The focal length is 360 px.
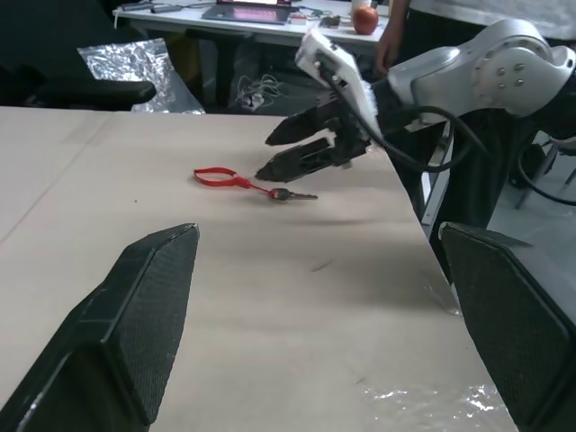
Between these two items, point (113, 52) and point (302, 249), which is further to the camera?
point (113, 52)

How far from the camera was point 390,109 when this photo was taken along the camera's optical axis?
0.30 metres

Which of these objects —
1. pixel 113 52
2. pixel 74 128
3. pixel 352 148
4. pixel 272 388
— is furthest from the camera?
pixel 113 52

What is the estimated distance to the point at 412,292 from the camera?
0.919 feet

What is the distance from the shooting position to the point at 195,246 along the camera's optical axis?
0.313 feet

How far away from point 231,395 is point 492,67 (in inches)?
11.56

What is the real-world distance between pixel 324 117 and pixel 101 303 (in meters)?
0.28

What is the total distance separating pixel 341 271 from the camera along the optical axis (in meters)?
0.29

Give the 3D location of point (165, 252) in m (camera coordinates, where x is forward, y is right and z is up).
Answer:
(0.078, -0.027, -0.008)

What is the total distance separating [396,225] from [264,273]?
14.4 cm

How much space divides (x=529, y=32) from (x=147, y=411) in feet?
1.05

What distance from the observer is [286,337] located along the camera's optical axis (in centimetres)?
24.5

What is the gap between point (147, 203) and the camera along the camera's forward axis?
35.8cm

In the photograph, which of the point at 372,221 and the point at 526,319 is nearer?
the point at 526,319

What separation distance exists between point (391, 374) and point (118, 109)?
840 millimetres

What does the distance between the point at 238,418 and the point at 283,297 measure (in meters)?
0.09

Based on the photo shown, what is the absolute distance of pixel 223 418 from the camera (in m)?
0.20

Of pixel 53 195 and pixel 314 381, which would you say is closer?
pixel 314 381

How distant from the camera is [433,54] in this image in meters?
0.29

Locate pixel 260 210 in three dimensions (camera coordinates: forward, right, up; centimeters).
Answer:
(35.7, -2.7, 0.7)

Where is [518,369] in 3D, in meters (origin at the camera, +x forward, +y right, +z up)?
(0.068, 0.045, -0.030)

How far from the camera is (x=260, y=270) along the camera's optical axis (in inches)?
11.47

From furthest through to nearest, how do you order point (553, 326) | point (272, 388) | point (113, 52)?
1. point (113, 52)
2. point (272, 388)
3. point (553, 326)
